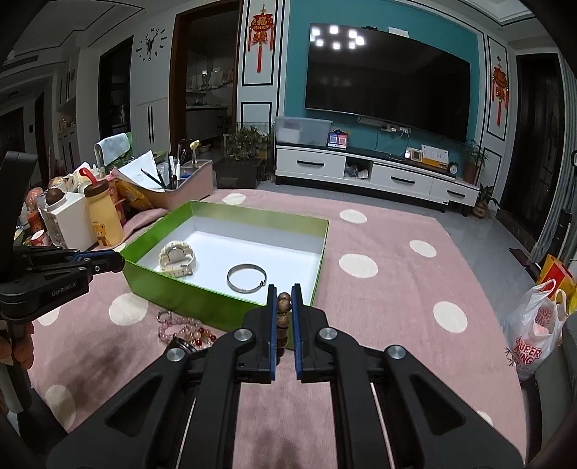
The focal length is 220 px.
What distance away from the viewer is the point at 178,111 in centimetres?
220.2

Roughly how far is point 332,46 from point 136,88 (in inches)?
97.36

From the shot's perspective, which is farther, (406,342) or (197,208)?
(197,208)

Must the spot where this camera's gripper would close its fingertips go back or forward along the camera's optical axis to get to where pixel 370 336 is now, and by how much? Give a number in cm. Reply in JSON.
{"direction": "forward", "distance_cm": 12.2}

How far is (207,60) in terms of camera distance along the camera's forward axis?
9.995 ft

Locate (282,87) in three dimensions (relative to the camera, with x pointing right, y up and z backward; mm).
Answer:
(-24, 1396, -1786)

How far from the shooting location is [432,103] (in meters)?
1.474

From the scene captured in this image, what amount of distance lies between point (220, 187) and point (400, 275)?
180.0 cm

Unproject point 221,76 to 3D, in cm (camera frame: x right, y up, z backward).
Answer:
(-117.6, 290.0, -319.5)

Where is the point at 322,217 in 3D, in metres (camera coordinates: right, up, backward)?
(0.089, 0.042, -0.532)

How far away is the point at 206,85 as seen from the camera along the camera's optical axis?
3.305 metres

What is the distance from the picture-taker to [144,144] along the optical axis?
2.379 m

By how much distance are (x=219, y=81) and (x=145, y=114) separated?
5.847 ft

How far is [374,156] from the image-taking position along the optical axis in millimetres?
1706

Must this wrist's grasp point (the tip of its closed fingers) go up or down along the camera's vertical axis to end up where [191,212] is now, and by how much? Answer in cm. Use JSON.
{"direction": "up", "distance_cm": 8.1}

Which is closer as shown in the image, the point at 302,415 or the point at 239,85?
the point at 302,415

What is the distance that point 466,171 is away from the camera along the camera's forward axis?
5.354 ft

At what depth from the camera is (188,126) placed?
8.829ft

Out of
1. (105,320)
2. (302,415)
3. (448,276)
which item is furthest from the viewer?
(448,276)

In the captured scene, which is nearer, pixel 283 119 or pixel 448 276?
pixel 448 276

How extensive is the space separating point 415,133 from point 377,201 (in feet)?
2.703

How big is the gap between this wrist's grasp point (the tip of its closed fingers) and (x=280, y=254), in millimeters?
265

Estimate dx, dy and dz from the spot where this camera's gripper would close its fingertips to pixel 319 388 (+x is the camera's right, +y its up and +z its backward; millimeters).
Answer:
(35, -127, -64)

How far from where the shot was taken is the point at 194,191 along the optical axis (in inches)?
21.94

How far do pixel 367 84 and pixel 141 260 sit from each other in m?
2.123

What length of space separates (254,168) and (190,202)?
1452mm

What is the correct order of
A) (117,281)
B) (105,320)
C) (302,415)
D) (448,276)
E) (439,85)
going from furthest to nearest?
(439,85), (448,276), (117,281), (105,320), (302,415)
